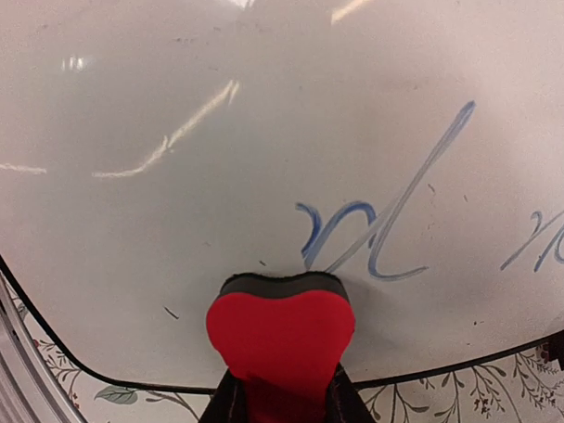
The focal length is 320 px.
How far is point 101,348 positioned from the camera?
0.12 m

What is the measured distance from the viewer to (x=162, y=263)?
3.60 inches

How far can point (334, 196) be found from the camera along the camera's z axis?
0.08 metres

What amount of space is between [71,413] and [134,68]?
8.51 inches

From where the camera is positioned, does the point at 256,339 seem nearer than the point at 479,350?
Yes

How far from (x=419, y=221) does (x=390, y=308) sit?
35 mm

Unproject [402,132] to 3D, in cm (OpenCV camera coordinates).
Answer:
(2.9, -1.9, 7.1)

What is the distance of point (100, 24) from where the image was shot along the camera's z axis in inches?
2.23

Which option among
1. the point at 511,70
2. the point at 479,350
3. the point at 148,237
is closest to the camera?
the point at 511,70

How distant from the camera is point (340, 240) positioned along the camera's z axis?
0.09 m

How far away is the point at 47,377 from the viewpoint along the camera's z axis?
156 mm

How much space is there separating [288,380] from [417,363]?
7.5cm

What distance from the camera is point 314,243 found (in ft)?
0.28

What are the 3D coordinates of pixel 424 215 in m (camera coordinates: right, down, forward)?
(0.040, 0.001, 0.082)

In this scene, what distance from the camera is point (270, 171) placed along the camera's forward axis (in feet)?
0.25

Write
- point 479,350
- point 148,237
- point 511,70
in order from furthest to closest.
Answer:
point 479,350 → point 148,237 → point 511,70

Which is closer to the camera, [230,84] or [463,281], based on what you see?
[230,84]

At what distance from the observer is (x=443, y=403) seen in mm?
139

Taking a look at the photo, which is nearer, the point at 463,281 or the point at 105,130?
the point at 105,130

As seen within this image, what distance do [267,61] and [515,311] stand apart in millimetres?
135

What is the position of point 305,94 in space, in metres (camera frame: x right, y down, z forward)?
(0.005, -0.026, 0.067)

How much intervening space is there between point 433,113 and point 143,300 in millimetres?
106
